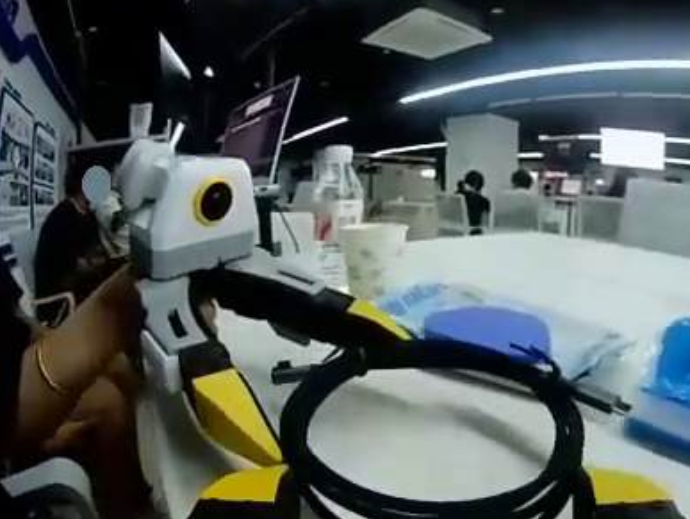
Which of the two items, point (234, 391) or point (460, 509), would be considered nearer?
point (460, 509)

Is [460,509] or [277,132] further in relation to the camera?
[277,132]

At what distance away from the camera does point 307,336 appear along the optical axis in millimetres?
246

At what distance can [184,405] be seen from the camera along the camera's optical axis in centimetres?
21.9

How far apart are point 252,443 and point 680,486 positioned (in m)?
0.19

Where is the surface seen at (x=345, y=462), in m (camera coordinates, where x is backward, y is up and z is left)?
(-0.163, -0.097, 0.004)

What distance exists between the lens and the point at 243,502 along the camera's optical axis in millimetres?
85

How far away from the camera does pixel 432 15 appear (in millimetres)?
2802

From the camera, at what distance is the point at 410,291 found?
379 millimetres

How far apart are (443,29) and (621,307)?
3589 millimetres

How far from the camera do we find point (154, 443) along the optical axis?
180 millimetres

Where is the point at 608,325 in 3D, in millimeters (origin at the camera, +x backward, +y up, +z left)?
(-299, -60, -256)

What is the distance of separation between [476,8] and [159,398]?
11.978ft

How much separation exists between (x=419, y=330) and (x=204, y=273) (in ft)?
0.60

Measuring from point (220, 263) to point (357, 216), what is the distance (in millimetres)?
236

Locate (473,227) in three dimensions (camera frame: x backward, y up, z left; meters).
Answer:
(-3.393, 0.317, -1.193)

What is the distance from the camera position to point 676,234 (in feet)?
3.06

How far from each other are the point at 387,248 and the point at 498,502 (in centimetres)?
29.3

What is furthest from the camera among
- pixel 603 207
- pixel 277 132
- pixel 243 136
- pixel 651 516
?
pixel 603 207

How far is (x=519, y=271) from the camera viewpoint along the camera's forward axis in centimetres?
55.1

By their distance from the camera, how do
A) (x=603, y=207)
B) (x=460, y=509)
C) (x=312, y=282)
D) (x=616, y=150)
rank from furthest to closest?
(x=616, y=150)
(x=603, y=207)
(x=312, y=282)
(x=460, y=509)

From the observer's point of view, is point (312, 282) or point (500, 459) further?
point (312, 282)

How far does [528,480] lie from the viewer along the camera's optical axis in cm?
13.2
